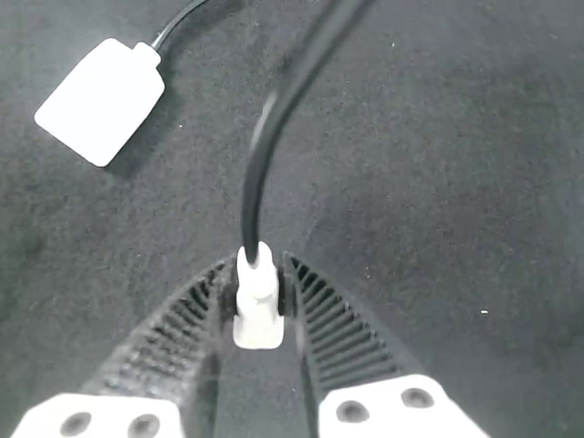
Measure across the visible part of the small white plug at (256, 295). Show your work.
Actual size ≈ 1.2 cm
Edges: (236, 295), (277, 295)
Size in the image = 277 - 236 = 41 px
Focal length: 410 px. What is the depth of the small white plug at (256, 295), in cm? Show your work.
Distance = focal length * actual size / size in the image = 410 * 1.2 / 41 = 12.0 cm
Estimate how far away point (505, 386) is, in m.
0.172
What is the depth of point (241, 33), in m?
0.196
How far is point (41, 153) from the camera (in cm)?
18.7
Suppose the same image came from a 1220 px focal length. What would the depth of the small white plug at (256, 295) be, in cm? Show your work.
Distance = focal length * actual size / size in the image = 1220 * 1.2 / 41 = 35.7 cm
